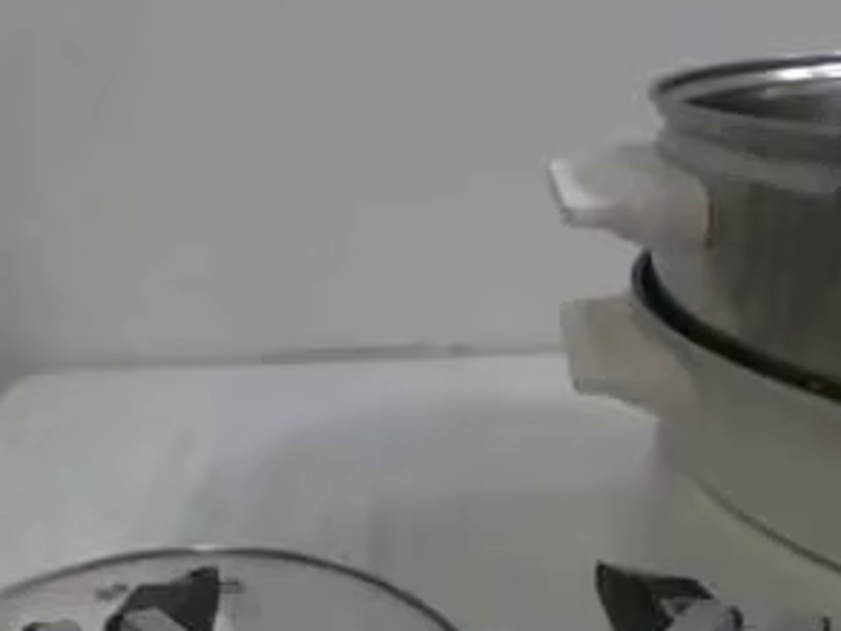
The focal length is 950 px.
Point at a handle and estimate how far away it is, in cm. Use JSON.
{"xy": [624, 193], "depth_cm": 30.5}
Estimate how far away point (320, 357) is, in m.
0.710
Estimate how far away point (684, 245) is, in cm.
30.3
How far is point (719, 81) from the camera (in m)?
0.398
